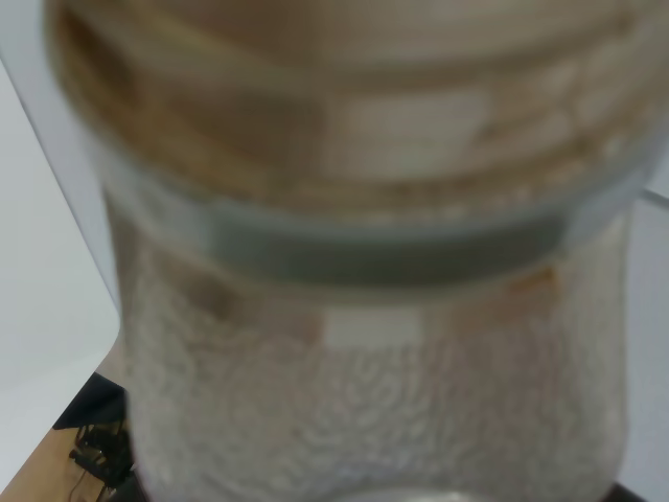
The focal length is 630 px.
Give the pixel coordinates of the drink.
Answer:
(365, 260)

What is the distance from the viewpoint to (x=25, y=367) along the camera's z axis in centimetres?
38.2

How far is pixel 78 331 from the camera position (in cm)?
42.3

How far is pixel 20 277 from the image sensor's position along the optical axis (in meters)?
0.34

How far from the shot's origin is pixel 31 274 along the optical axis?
0.35 meters

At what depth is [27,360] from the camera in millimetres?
382

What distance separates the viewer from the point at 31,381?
1.300 ft

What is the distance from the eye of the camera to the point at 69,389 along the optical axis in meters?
0.45
